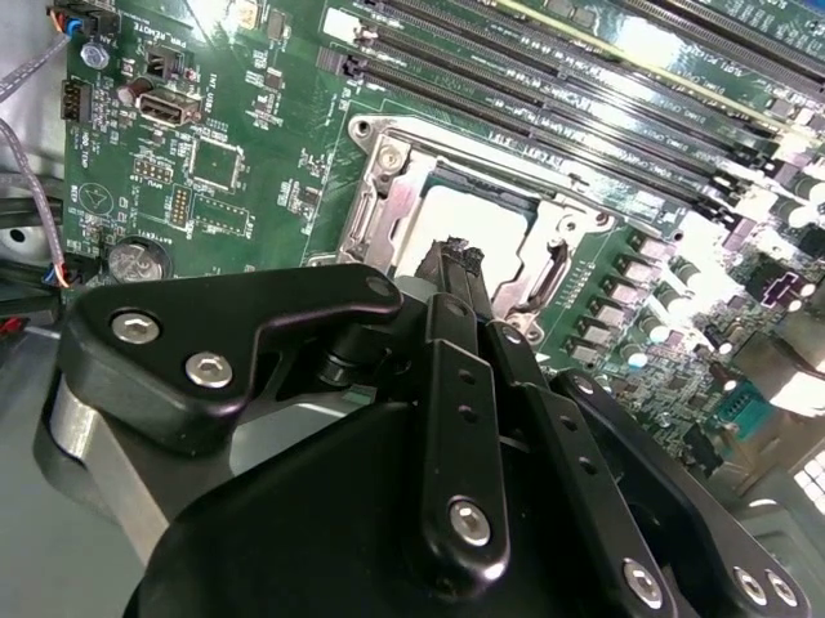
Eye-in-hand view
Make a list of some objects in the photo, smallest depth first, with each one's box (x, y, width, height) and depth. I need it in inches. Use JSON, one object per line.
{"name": "black ram slot", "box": [375, 28, 340, 155], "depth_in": 6.2}
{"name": "silver capacitor", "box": [116, 77, 39, 30], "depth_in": 6.2}
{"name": "black usb port", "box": [137, 90, 63, 36], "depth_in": 6.2}
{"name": "black ram slot", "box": [652, 0, 173, 82], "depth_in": 6.3}
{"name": "black ram slot", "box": [361, 61, 335, 146], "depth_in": 6.4}
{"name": "black usb port", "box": [61, 80, 32, 42], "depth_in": 6.5}
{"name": "silver capacitor", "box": [793, 175, 32, 30], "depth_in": 7.0}
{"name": "green motherboard", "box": [53, 0, 772, 464], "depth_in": 7.1}
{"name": "silver capacitor", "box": [776, 200, 43, 29], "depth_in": 7.2}
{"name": "silver capacitor", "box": [638, 314, 34, 31], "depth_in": 8.2}
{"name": "silver capacitor", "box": [620, 342, 28, 28], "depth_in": 8.5}
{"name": "silver capacitor", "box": [709, 362, 30, 31], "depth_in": 8.6}

